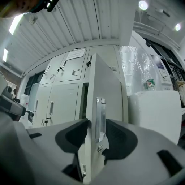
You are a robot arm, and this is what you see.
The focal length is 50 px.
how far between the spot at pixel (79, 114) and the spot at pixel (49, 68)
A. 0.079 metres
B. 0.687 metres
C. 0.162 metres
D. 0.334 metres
B. 0.687 metres
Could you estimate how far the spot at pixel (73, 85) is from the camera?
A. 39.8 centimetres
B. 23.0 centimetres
A. 39.8 centimetres
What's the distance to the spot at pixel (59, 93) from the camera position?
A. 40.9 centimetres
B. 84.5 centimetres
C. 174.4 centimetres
A. 40.9 centimetres
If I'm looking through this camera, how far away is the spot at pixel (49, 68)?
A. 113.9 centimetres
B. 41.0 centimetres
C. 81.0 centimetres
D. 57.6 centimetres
D. 57.6 centimetres
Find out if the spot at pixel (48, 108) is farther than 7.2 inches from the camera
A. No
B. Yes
B. Yes
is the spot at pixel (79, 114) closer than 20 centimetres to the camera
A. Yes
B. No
B. No
